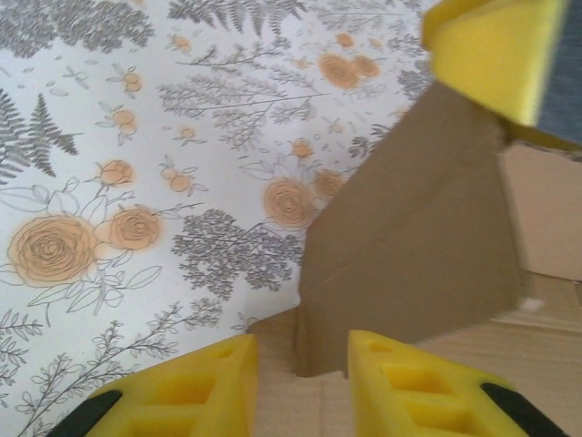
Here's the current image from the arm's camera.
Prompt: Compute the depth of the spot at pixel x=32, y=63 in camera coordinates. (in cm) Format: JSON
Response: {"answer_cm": 23.1}

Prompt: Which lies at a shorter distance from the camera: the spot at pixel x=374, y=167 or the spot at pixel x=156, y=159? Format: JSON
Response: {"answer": "spot at pixel x=374, y=167"}

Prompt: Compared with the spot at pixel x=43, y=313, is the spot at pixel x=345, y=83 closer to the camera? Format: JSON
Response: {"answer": false}

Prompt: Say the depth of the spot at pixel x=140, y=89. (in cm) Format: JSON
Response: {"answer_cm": 25.5}

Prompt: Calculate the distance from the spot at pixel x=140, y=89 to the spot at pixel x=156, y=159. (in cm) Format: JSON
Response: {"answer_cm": 6.1}

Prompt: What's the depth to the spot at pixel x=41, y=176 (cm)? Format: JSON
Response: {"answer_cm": 20.3}

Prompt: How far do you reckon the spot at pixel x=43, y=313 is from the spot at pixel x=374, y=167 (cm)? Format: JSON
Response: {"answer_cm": 18.0}

